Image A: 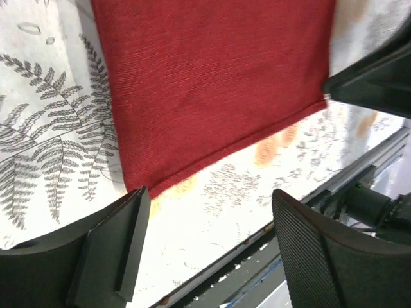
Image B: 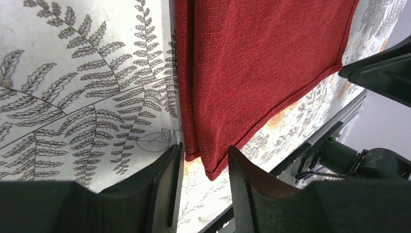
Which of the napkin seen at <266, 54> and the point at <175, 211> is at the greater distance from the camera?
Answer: the napkin seen at <266, 54>
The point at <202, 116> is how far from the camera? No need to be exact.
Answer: roughly 141 millimetres
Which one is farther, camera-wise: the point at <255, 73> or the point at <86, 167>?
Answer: the point at <255, 73>
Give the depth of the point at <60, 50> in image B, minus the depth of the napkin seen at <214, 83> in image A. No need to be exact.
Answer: -127 millimetres
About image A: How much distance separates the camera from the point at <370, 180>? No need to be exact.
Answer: roughly 552 millimetres
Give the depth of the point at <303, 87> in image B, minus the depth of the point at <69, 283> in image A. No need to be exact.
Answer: 188 millimetres
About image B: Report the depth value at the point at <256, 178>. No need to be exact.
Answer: roughly 86 millimetres
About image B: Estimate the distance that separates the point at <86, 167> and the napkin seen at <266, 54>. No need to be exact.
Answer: roughly 143 millimetres
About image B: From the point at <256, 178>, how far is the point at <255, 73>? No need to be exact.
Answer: roughly 105 millimetres
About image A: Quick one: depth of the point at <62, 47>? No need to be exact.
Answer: roughly 142 millimetres
